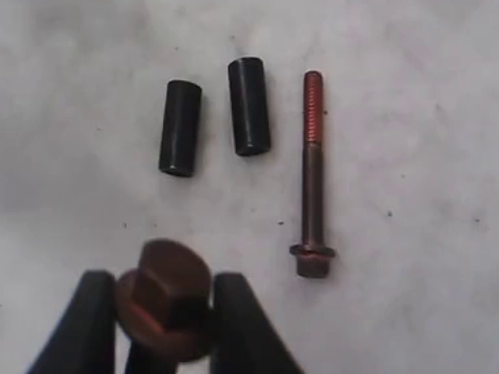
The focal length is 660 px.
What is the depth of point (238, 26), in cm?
28.4
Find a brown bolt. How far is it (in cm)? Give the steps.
Location: (159, 296)
Endpoints: (129, 353), (206, 354)
Span in the image = sqrt((206 - 129)^2 + (354 - 353)^2) = 77 px
Real span: about 1.3 cm
Depth = focal length * real span / span in the image = 660 * 1.3 / 77 = 11.1 cm
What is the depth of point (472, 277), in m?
0.249
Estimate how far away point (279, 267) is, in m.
0.260
